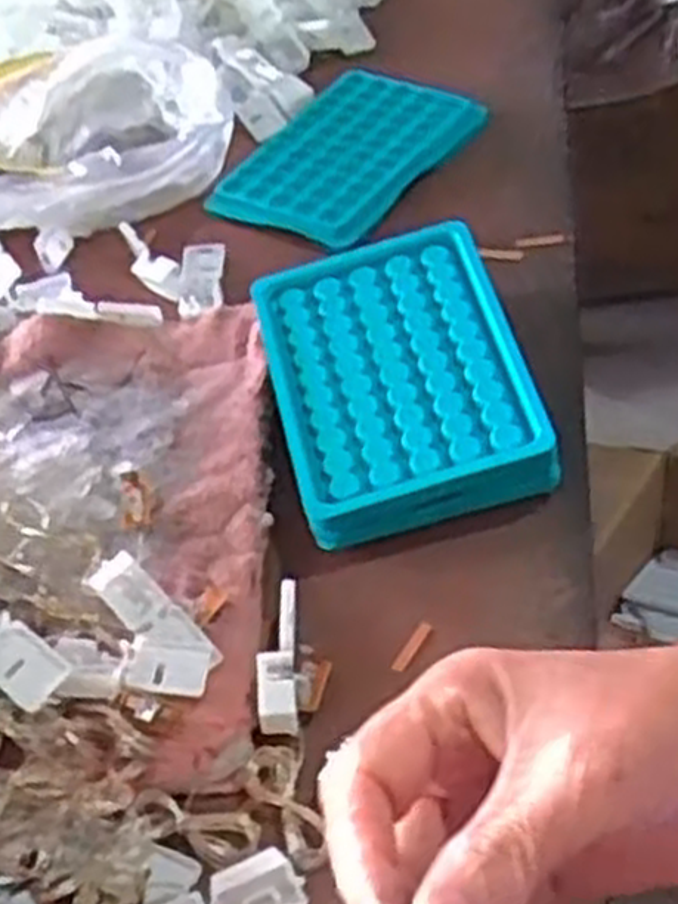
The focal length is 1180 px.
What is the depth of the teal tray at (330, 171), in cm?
60.4
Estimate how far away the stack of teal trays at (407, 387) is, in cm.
47.3
